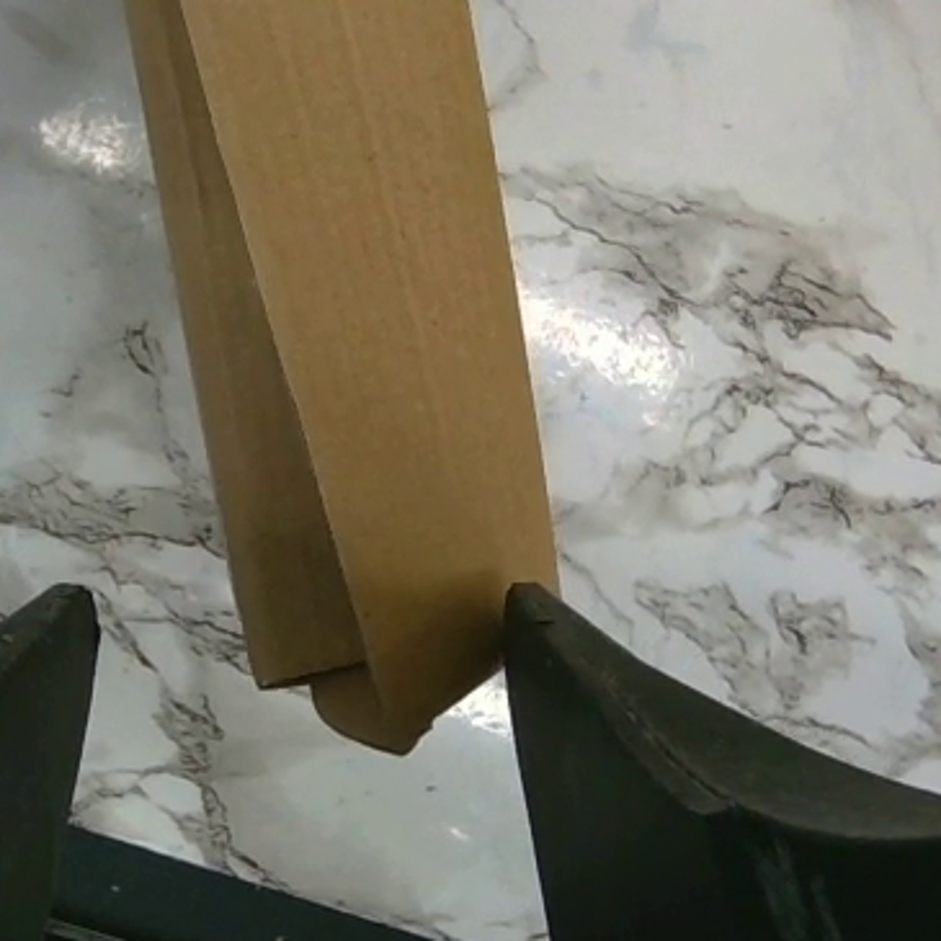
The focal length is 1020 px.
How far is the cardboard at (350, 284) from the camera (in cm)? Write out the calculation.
Real size ≈ 5.0 cm
Opposite edges: (183, 313), (508, 258)
Size in the image = √((508 - 183)² + (313 - 258)²) = 330 px
Depth = focal length × real size / size in the image = 1020 × 5.0 / 330 = 15.5 cm
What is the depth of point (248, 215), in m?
0.139
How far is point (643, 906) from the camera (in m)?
0.083
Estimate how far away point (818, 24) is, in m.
0.264
